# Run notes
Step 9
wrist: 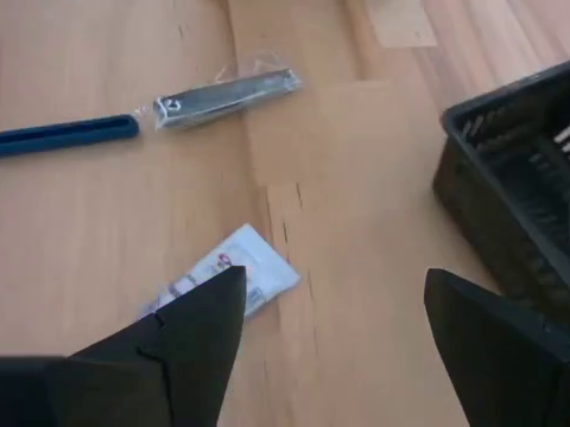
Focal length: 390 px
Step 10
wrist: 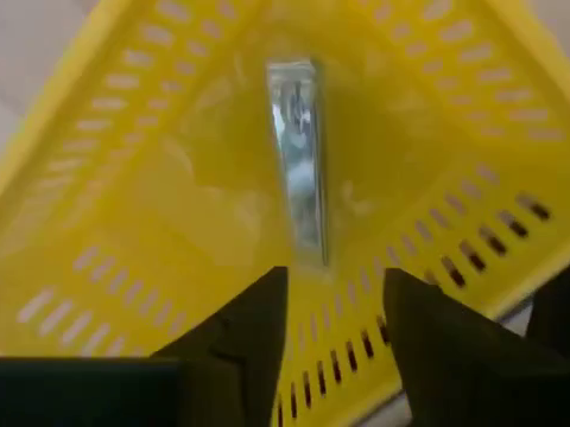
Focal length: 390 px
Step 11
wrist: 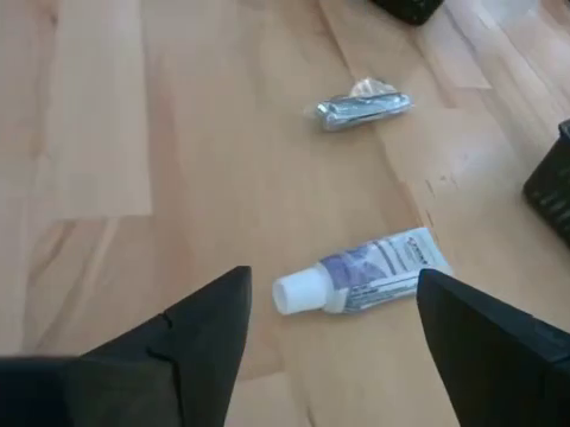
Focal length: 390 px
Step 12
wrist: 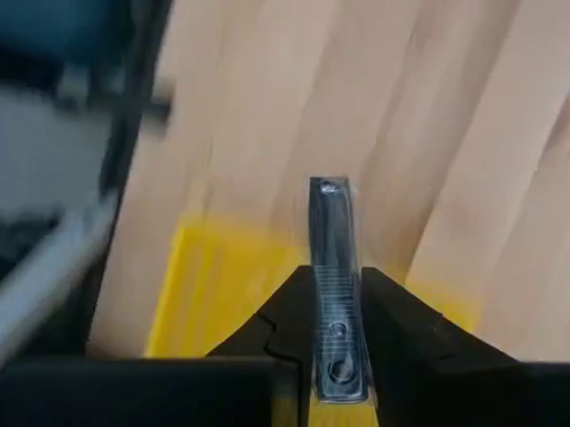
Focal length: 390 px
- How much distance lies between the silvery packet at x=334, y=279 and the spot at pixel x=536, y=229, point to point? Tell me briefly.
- Just about 17.0 cm.
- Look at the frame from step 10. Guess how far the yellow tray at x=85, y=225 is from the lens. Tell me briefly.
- Approximately 14.5 cm.
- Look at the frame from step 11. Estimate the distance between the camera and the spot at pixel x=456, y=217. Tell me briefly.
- Roughly 22.3 cm from the viewpoint.
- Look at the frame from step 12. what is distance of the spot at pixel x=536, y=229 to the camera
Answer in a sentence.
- It's 21.2 cm away.
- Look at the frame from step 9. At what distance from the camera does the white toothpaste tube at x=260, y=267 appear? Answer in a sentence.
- It's 17.3 cm away.
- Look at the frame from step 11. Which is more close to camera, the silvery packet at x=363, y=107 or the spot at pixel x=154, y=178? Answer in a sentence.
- The spot at pixel x=154, y=178 is in front.
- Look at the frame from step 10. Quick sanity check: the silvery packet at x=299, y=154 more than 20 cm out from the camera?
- no
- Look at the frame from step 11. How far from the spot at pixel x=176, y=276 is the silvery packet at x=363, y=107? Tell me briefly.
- Straight line: 15.2 cm.
